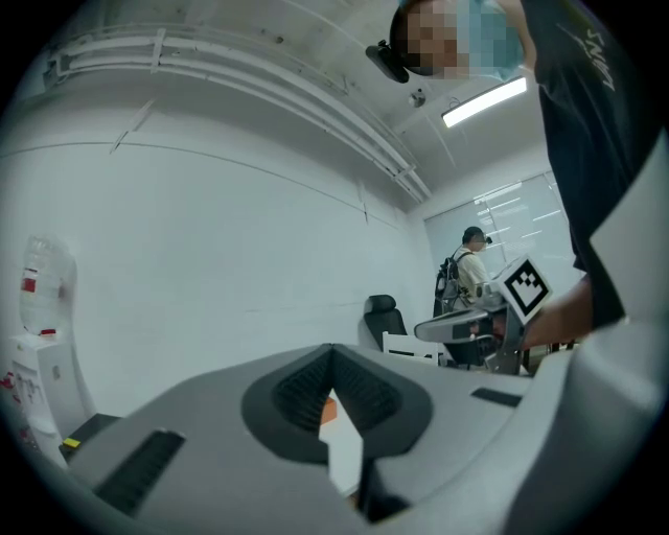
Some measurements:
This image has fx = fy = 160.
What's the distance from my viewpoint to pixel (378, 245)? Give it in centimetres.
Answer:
About 188.0 cm.
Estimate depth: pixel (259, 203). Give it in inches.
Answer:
40.3 in.
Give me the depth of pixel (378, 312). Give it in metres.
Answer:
It's 1.443 m away.
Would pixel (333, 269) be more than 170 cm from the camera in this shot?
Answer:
no
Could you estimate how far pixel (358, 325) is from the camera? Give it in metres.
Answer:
It's roughly 1.360 m from the lens.
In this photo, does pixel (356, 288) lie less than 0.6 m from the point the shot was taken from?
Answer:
no
